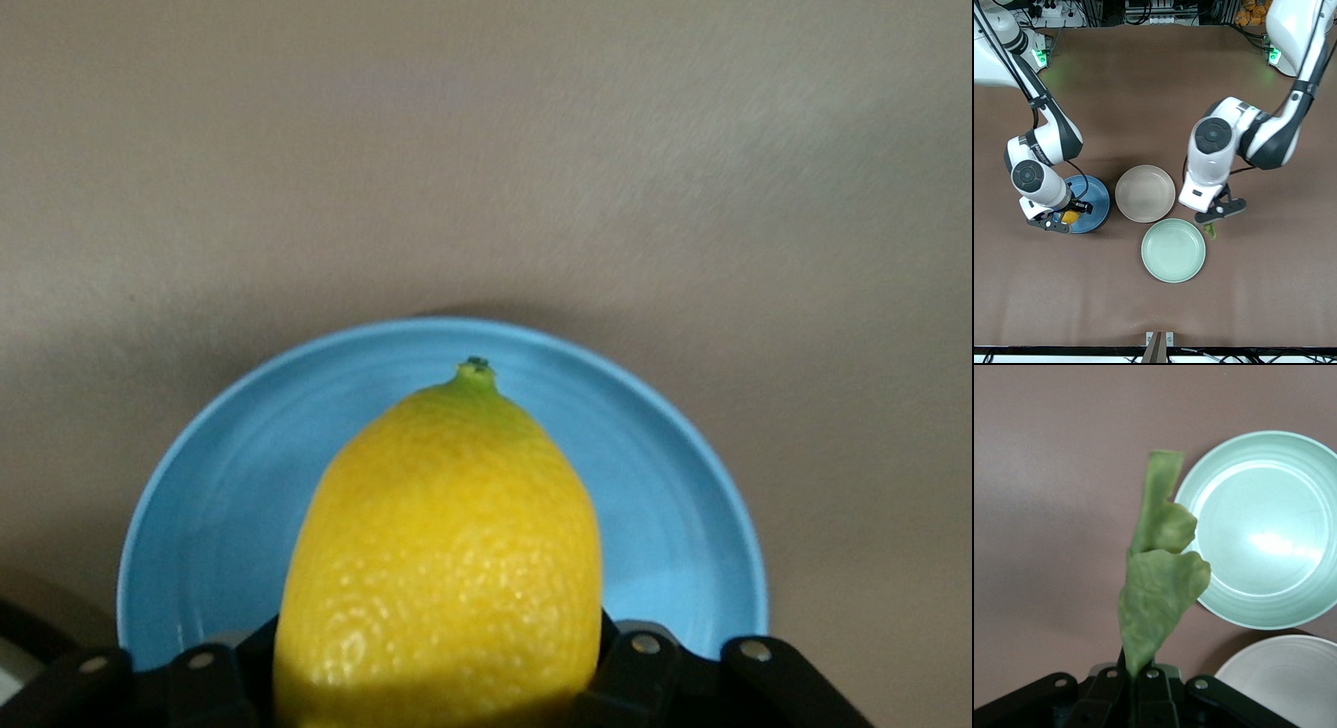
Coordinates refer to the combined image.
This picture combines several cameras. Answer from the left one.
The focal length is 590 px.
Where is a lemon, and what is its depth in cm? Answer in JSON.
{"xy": [448, 554], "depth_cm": 9.0}
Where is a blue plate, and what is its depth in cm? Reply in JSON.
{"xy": [207, 509], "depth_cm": 18.1}
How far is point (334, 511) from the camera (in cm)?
10.0
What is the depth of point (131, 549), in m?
0.17
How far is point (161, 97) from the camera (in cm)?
17.6
